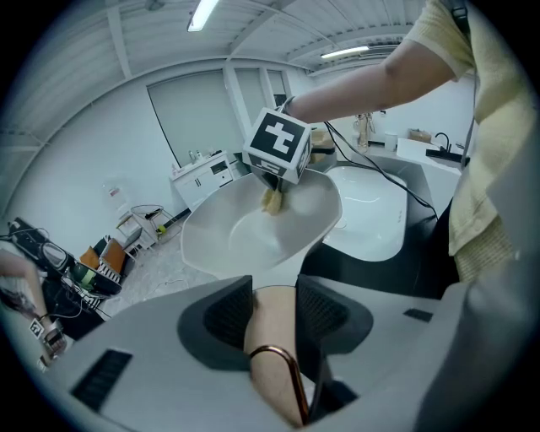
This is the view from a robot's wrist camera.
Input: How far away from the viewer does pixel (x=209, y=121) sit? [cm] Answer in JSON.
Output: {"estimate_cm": 212.2}
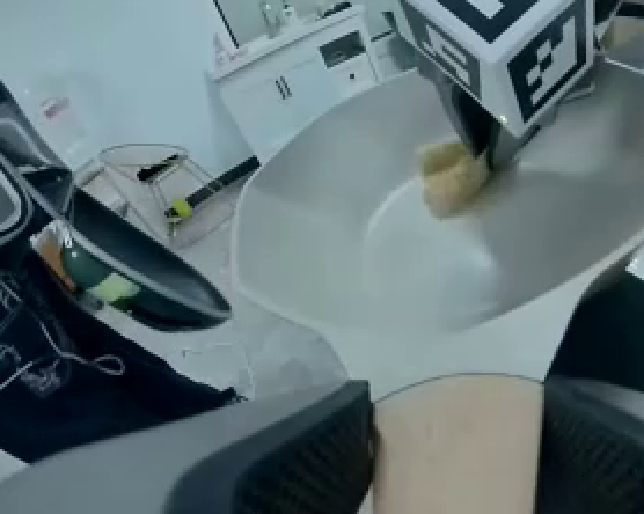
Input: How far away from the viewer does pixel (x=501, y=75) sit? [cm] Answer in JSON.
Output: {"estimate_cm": 11.2}
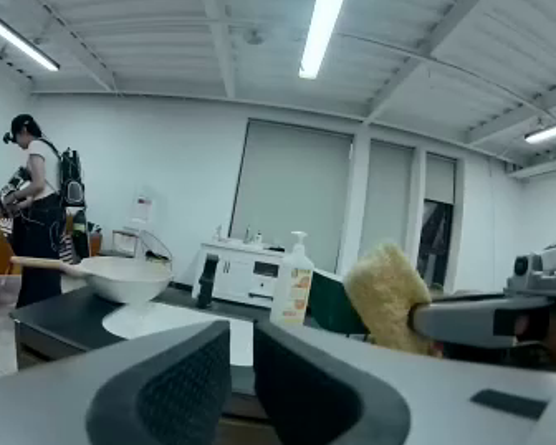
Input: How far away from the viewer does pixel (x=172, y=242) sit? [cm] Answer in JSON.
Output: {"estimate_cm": 324.8}
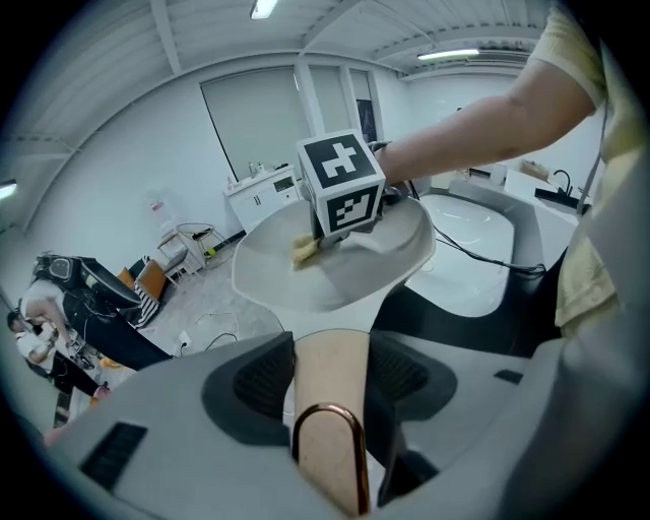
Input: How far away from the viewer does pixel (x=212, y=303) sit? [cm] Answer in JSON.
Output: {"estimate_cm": 140.4}
